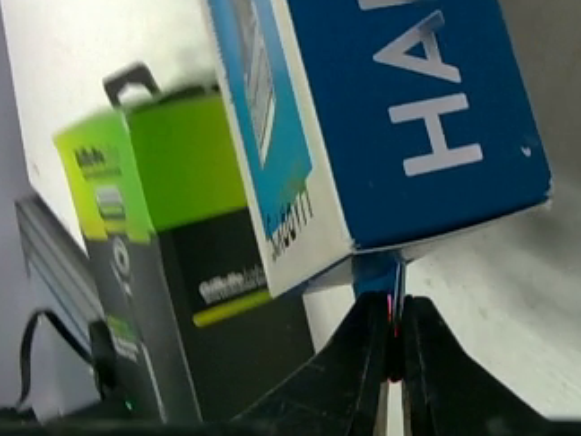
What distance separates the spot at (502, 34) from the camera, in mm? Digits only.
106
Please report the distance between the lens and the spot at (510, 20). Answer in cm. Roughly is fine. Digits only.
17
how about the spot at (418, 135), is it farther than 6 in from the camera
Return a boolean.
false
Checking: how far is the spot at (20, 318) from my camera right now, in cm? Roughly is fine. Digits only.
79
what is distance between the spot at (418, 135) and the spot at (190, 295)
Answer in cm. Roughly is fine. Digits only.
19
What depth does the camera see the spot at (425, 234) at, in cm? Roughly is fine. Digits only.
10
